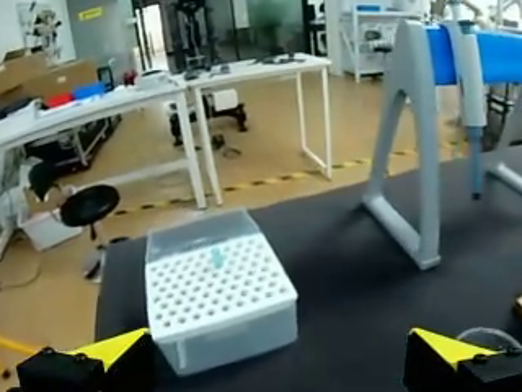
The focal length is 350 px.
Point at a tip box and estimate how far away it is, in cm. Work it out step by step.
Pixel: (216, 291)
Edge pixels: (145, 311), (285, 270)
Size in pixels = sqrt((285 - 145)^2 + (311 - 270)^2) = 146 px
True size: about 13.3 cm
Distance from the camera = focal length * true size / size in pixels = 350 * 13.3 / 146 = 31.9 cm
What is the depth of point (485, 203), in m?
0.485
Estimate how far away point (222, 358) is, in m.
0.295
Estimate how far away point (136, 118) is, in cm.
399.0
